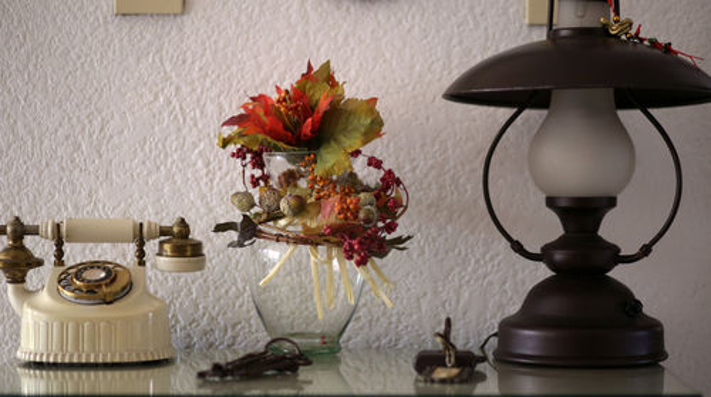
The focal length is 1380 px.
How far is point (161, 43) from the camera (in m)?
1.596
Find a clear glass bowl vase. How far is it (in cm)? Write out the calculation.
Pixel: (302, 283)
Endpoints: (265, 154), (322, 353)
Apparent size = √((322 − 265)² + (353 − 154)²) = 207 px
Actual size ≈ 21.8 cm
Distance = focal length × actual size ÷ apparent size = 1380 × 21.8 ÷ 207 = 145.3 cm
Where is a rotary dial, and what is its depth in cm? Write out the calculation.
Pixel: (94, 282)
Endpoints: (57, 285), (130, 281)
Apparent size = √((130 − 57)² + (285 − 281)²) = 73 px
Actual size ≈ 7.5 cm
Distance = focal length × actual size ÷ apparent size = 1380 × 7.5 ÷ 73 = 141.8 cm
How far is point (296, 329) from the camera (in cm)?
145.7
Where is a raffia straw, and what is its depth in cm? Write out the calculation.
Pixel: (316, 283)
Endpoints: (312, 246), (320, 319)
Apparent size = √((320 − 312)² + (319 − 246)²) = 73 px
Actual size ≈ 7.6 cm
Distance = focal length × actual size ÷ apparent size = 1380 × 7.6 ÷ 73 = 143.7 cm
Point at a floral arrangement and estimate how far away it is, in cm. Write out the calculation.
Pixel: (317, 181)
Endpoints: (278, 87), (388, 306)
Apparent size = √((388 − 278)² + (306 − 87)²) = 245 px
Actual size ≈ 25.5 cm
Distance = focal length × actual size ÷ apparent size = 1380 × 25.5 ÷ 245 = 143.6 cm
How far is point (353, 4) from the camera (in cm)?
159.6
